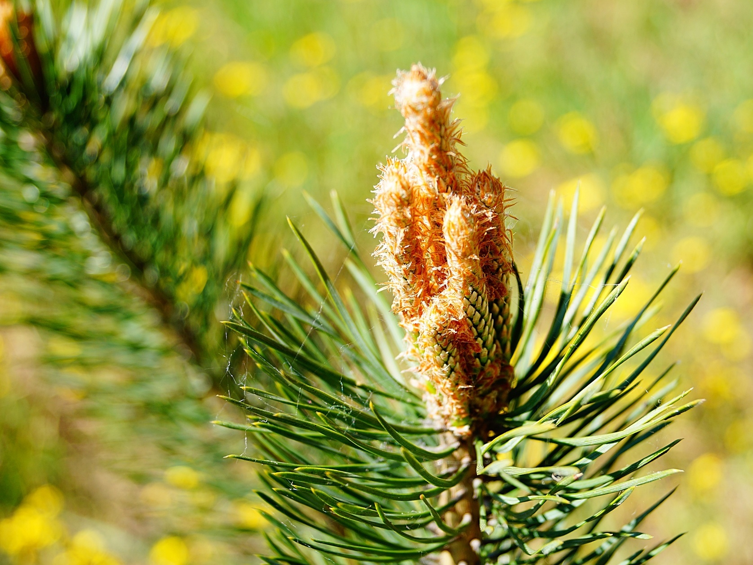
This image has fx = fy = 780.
Jaw opening for the pine branch at (449, 376)? Report lengths in centimetres. Use a full sentence.
Answer: The width of the pine branch at (449, 376) is 10.3 cm.
What distance is the pine branch at (449, 376) from the camera at? Report lengths in centimetres. Use a full sentence.
Answer: Looking through the camera, the pine branch at (449, 376) is about 16.4 cm away.
